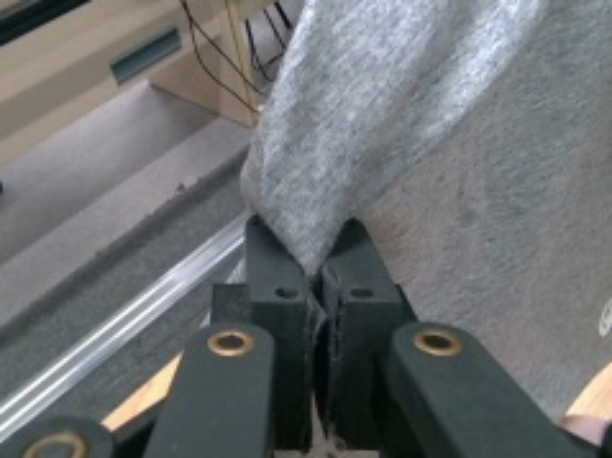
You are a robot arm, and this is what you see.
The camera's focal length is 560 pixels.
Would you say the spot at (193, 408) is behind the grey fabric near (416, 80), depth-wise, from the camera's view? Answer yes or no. no
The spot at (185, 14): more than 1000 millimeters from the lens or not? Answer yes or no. yes
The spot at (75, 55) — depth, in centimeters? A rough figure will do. 122 centimeters
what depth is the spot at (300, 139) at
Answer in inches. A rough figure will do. 4 inches
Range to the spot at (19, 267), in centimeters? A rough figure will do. 140 centimeters
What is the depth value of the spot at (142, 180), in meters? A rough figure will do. 1.59 meters
